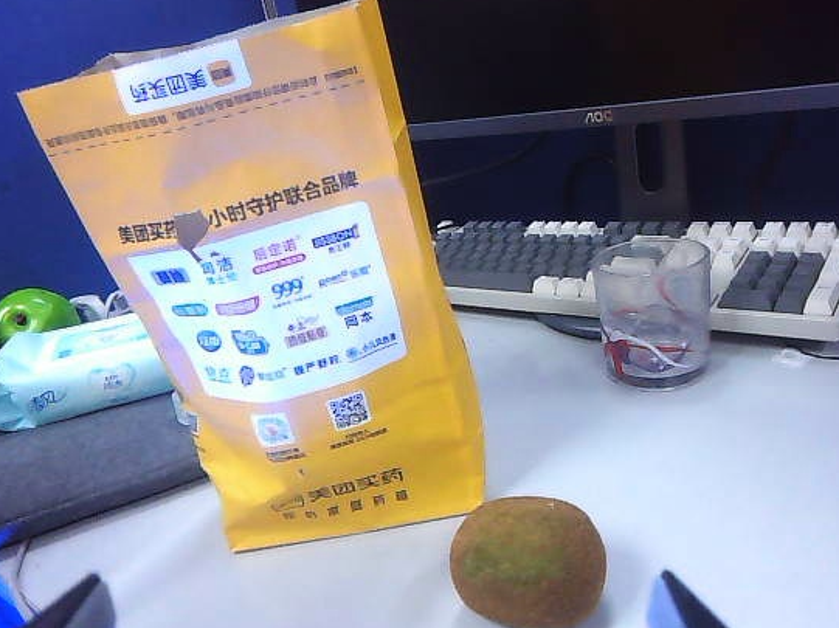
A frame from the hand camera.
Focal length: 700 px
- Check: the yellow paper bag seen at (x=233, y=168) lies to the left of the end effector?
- Yes.
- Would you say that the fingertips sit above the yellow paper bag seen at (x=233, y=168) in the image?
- No.
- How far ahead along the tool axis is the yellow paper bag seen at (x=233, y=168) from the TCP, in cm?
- 22.9 cm.
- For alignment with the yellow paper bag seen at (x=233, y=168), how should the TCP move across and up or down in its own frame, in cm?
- 8.9 cm left, then 2.6 cm down.
